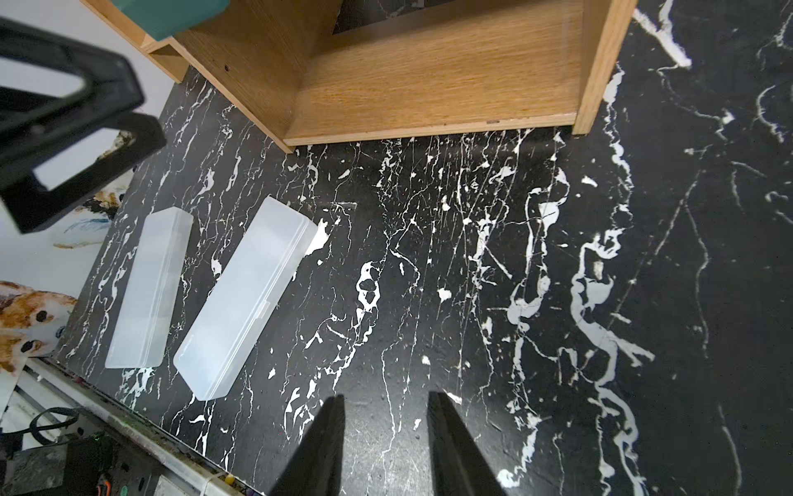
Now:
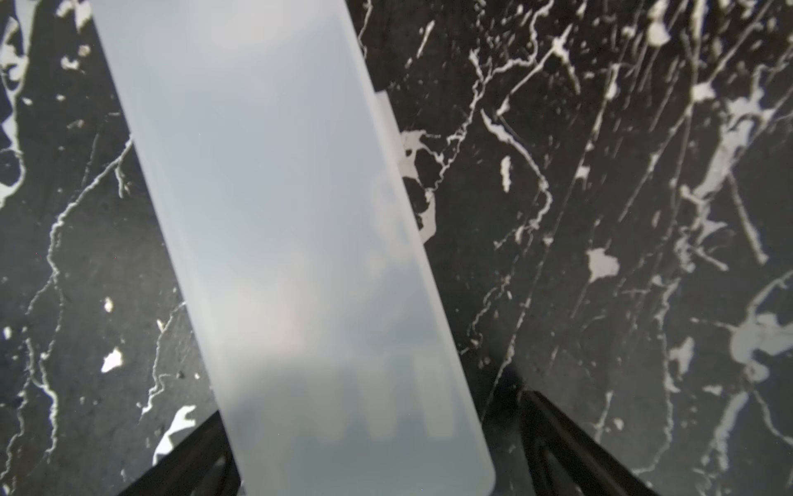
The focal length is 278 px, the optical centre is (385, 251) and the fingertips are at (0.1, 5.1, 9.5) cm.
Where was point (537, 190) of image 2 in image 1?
[414, 271]
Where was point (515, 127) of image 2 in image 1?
[402, 251]
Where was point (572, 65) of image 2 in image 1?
[418, 225]
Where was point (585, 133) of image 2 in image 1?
[427, 247]
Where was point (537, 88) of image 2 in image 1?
[408, 236]
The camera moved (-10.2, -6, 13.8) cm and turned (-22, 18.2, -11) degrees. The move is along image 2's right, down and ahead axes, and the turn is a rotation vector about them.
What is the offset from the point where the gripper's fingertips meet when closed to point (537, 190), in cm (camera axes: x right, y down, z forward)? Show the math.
Match in image 1: (414, 271)
Lens distortion: small
Without the rotation = (414, 271) rotated by (22, -18.2, 11) degrees = (330, 157)
Disparity in x = 330 − 537 = -207 px
Pixels from centre = 330 − 385 = -55 px
Depth = (focal length × move right − pixels from centre × move ahead) / disparity = (278 × (-10.2) − (-55) × 13.8) / (-207) = (-2835.6 − (-759)) / (-207) = -2076.6 / (-207) = 10.0 cm
Right of the camera ≈ 5.5 cm
Down from the camera ≈ -2.0 cm
Offset = (right, down, depth) − fingertips = (5.5, -2.0, 10.0) − (0.1, 5.1, 9.5) = (5.4, -7.1, 0.5) cm
Between the fingers? no
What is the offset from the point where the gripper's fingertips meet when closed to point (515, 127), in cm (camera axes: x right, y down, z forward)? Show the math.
Match in image 1: (402, 251)
Lens distortion: small
Without the rotation = (402, 251) rotated by (22, -18.2, 11) degrees = (320, 131)
Disparity in x = 320 − 515 = -195 px
Pixels from centre = 320 − 385 = -65 px
Depth = (focal length × move right − pixels from centre × move ahead) / disparity = (278 × (-10.2) − (-65) × 13.8) / (-195) = (-2835.6 − (-897)) / (-195) = -1938.6 / (-195) = 9.9 cm
Right of the camera ≈ 4.7 cm
Down from the camera ≈ -4.1 cm
Offset = (right, down, depth) − fingertips = (4.7, -4.1, 9.9) − (0.1, 5.1, 9.5) = (4.6, -9.2, 0.4) cm
Between the fingers? no
